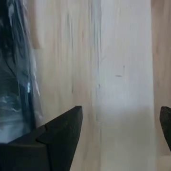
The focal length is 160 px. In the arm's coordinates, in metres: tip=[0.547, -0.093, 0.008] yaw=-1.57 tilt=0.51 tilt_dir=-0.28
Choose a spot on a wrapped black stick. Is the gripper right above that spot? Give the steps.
Wrapped black stick: pixel (7, 71)
Spot straight below the gripper: (117, 111)
Offset right in the image ≈ -0.083 m
Offset up in the image ≈ 0.029 m
Image right, in the arm's axes = (cos(yaw), sin(yaw)) = (cos(-1.57), sin(-1.57)) = (0.001, -1.000)
Image up, in the arm's axes = (-sin(yaw), cos(yaw)) = (1.000, 0.001)
Move = offset right × image right + offset up × image up = -0.083 × (0.001, -1.000) + 0.029 × (1.000, 0.001) = (0.029, 0.083) m
Target = tip + move = (0.547, -0.093) + (0.029, 0.083) = (0.576, -0.010) m
Distance to move = √(0.029² + 0.083²) = 0.088 m
Lined up (within 0.02 m)? 0.088 ≥ 0.02, so no
